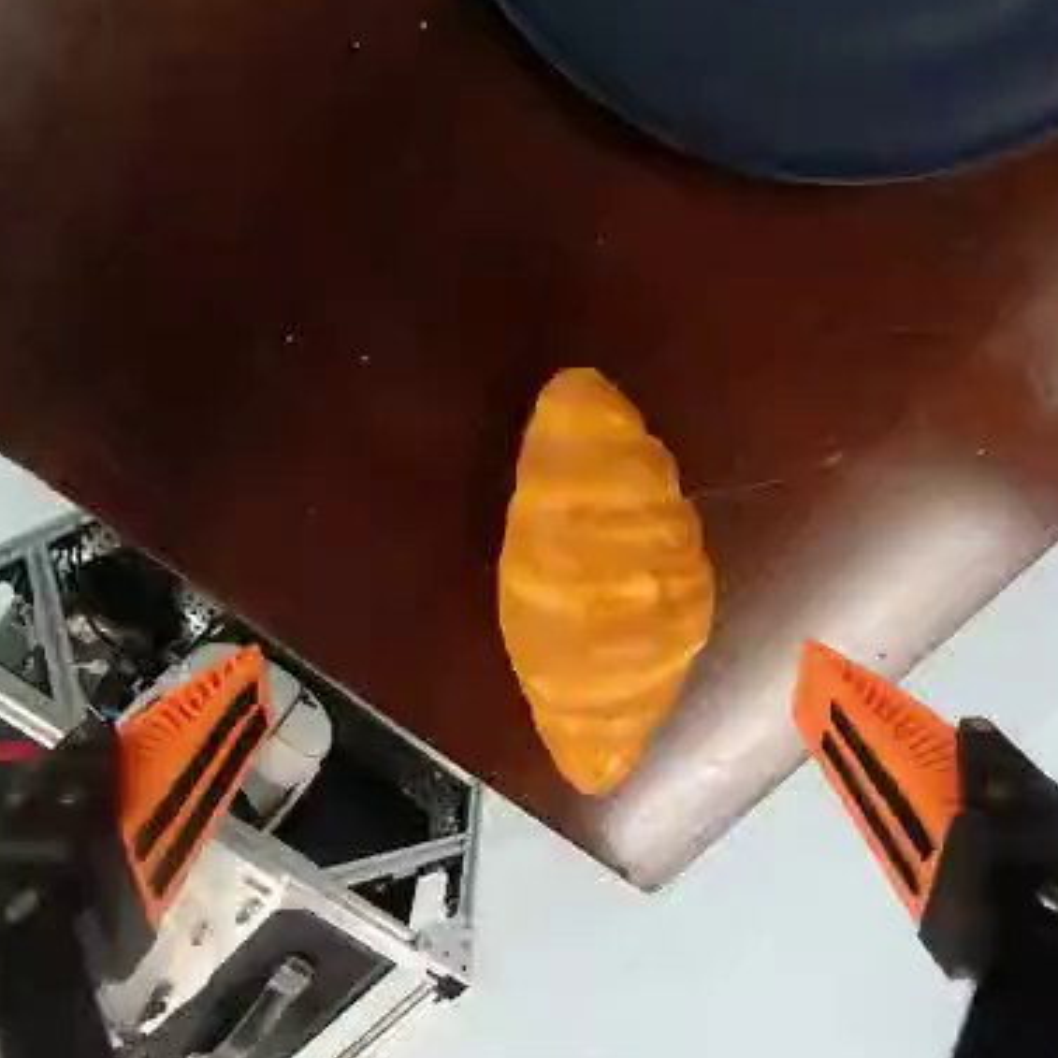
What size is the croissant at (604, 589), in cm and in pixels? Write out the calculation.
True size ≈ 14.0 cm
Opposite edges: (604, 377), (604, 789)
Size in the image = 789 - 377 = 412 px
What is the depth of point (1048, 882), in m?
0.105
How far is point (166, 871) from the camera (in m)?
0.132
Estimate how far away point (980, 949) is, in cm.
10.5
